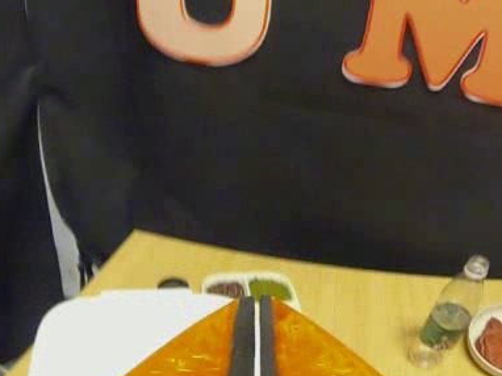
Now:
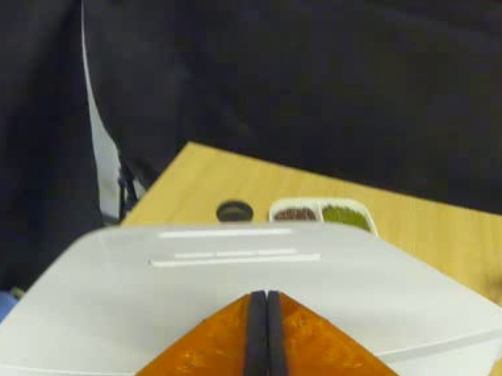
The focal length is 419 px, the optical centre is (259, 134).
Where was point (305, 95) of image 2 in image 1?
[233, 183]
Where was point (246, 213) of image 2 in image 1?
[184, 286]
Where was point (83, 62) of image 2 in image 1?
[41, 161]
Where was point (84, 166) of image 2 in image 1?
[47, 252]
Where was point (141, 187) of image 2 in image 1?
[96, 271]
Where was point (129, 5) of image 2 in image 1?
[81, 107]
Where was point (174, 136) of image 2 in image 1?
[123, 224]
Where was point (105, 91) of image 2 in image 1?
[62, 187]
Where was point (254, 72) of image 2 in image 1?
[188, 165]
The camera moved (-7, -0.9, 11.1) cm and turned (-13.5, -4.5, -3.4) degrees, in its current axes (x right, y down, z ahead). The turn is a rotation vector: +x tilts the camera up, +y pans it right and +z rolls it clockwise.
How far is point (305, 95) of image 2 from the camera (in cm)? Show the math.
Match in image 1: (233, 183)
Lens distortion: too large to triangulate
Estimated depth ≈ 75.0 cm
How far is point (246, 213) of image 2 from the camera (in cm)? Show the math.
Match in image 1: (184, 286)
Lens distortion: too large to triangulate
Estimated depth ≈ 63.8 cm
